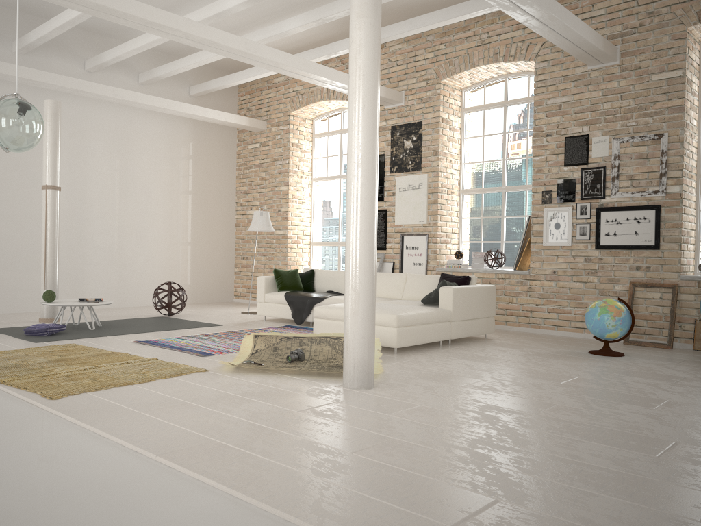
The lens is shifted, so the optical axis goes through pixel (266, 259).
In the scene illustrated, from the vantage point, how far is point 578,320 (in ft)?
26.0

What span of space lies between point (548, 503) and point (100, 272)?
921cm

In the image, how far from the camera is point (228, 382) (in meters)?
4.76

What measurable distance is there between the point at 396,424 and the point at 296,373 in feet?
5.23

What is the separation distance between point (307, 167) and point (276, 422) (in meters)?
8.93

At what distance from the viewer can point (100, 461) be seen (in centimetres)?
298

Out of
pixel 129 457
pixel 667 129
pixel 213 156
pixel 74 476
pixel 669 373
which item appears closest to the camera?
pixel 74 476

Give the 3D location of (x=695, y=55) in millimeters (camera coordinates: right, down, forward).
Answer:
(5182, -2464, 7375)

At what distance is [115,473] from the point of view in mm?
2824

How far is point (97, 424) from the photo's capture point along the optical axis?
355cm

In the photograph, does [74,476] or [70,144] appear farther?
[70,144]

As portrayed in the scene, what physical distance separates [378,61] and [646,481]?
3.22 m

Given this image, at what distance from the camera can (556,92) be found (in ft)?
26.7

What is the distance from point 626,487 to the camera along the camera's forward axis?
8.89 feet

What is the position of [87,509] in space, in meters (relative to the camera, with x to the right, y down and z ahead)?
(-0.71, 0.99, 2.43)

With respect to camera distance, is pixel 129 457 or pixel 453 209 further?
pixel 453 209

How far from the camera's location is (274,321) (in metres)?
9.16

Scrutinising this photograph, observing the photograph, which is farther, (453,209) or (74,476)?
(453,209)

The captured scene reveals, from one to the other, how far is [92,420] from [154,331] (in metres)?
4.13

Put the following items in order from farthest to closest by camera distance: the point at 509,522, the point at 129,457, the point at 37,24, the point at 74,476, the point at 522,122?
the point at 37,24 → the point at 522,122 → the point at 129,457 → the point at 74,476 → the point at 509,522

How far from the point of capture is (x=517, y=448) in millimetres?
3242

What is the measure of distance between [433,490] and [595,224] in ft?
21.0

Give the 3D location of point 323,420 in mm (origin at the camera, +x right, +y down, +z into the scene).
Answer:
(347, 978, 3710)
